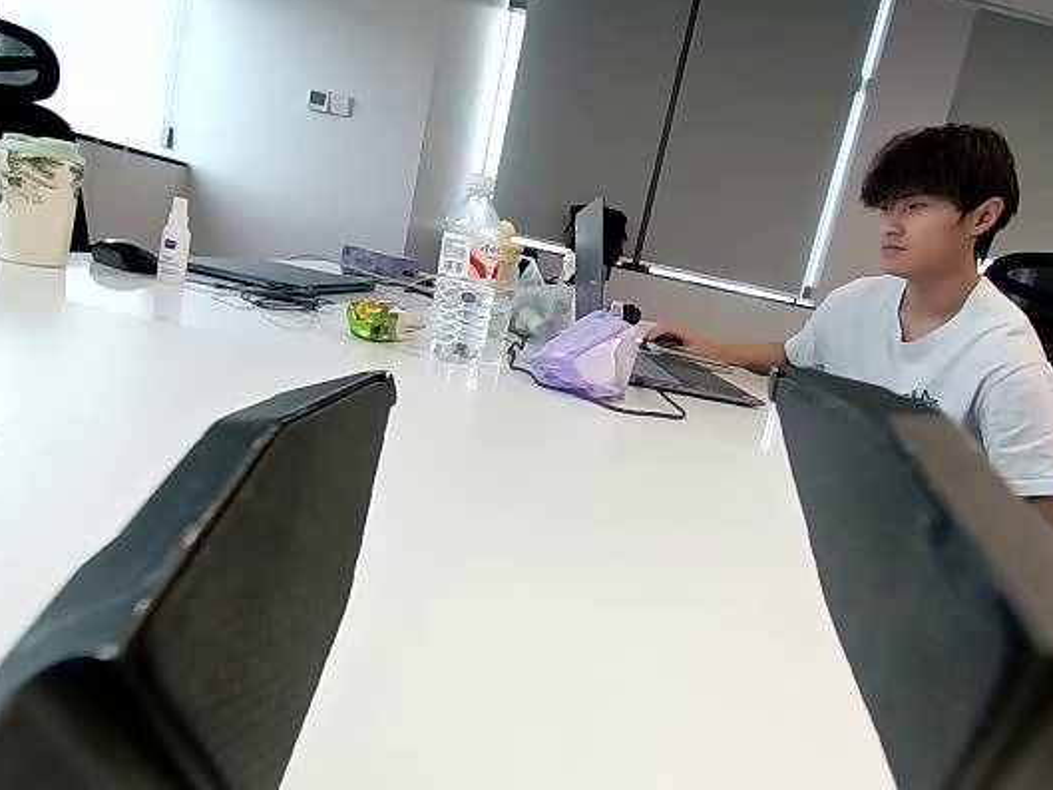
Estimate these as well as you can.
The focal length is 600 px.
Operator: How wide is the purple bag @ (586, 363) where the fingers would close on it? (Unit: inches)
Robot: around 3.8 in
